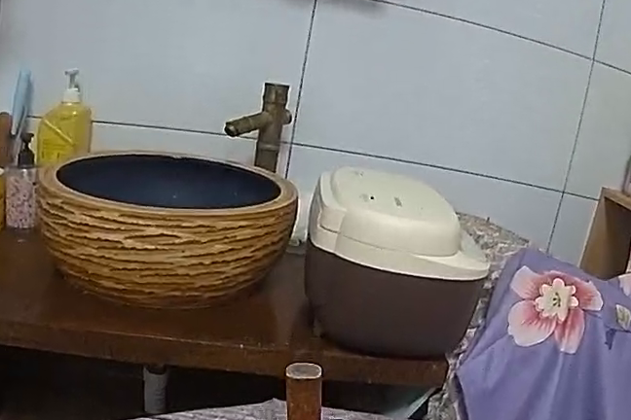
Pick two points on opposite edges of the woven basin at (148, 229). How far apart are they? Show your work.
Real size ≈ 33.6 cm
Opposite edges: (39, 222), (288, 239)
Size in pixels = √((288 − 39)² + (239 − 222)²) = 250 px
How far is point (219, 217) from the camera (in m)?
0.71
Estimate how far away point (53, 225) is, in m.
0.72
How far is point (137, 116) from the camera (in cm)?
104.2
